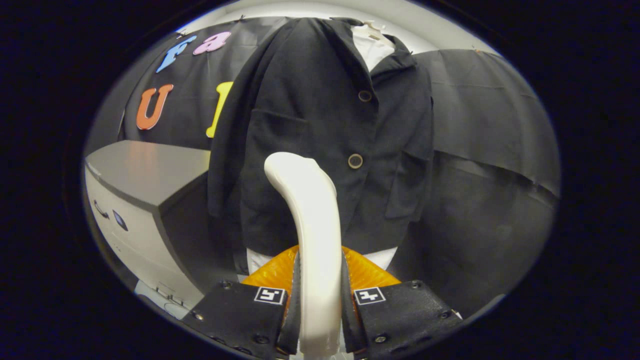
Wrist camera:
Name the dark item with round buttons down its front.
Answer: A jacket
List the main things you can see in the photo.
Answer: There is a dark jacket, a curved white object held in a gripper, a grey cabinet, colourful letters and black cloth.
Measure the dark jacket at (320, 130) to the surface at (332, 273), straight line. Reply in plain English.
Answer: It comes to 7.6 inches.
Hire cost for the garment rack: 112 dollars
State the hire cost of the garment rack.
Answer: The garment rack costs 112 dollars to hire.
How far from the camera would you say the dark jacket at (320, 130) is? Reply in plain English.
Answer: Estimated at 8.3 inches.
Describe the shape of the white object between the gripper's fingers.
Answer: It is long and rounded, with a bend near its top end.
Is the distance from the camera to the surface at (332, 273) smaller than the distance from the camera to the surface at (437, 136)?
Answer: Yes.
